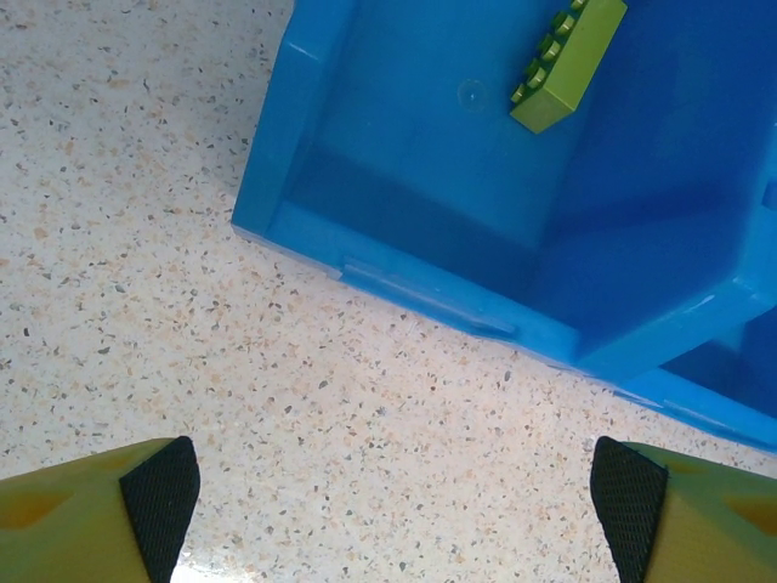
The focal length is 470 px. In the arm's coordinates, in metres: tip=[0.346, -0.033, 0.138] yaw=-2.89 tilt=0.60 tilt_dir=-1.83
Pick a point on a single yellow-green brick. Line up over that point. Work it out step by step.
Single yellow-green brick: at (570, 63)
Going straight down, the gripper lands at: (306, 378)
Gap right in the picture ≈ 0.114 m
Gap up in the picture ≈ 0.145 m
Picture right, in the arm's axes = (cos(yaw), sin(yaw)) = (cos(-2.89), sin(-2.89)) = (-0.969, -0.249)
Picture up, in the arm's axes = (-sin(yaw), cos(yaw)) = (0.249, -0.969)
Move = gap right × picture right + gap up × picture up = 0.114 × (-0.969, -0.249) + 0.145 × (0.249, -0.969) = (-0.074, -0.169) m
Goal = tip + move = (0.346, -0.033) + (-0.074, -0.169) = (0.272, -0.202) m
Distance to move = √((-0.074)² + (-0.169)²) = 0.184 m
Lined up to begin with (within 0.02 m)? 0.184 ≥ 0.02, so no
